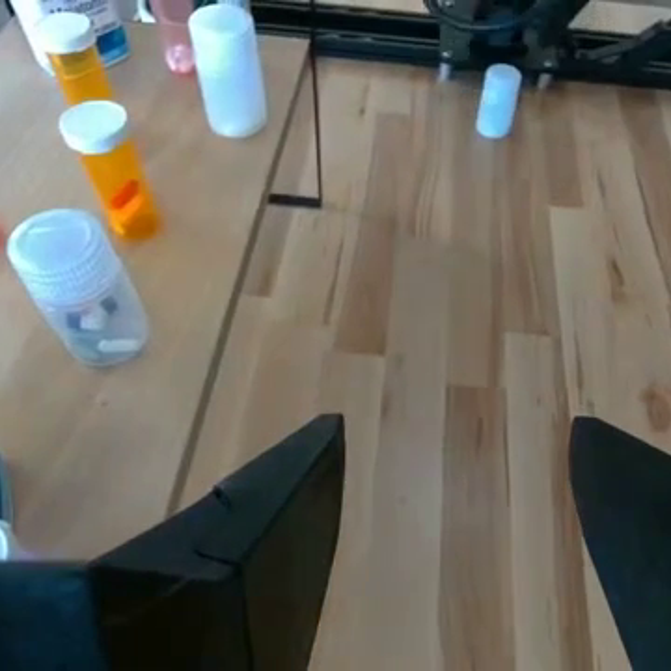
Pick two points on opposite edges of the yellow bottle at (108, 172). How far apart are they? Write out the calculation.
Physical size ≈ 6.2 cm
Edges: (87, 103), (129, 237)
Apparent size = sqrt((129 - 87)^2 + (237 - 103)^2) = 140 px
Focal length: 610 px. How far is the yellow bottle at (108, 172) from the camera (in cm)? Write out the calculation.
Distance = focal length * physical size / apparent size = 610 * 6.2 / 140 = 27.0 cm
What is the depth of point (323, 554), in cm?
8.8
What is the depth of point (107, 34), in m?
0.363
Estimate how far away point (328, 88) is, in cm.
62.5
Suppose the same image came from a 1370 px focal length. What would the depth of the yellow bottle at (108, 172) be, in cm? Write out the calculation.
Distance = focal length * physical size / apparent size = 1370 * 6.2 / 140 = 60.7 cm
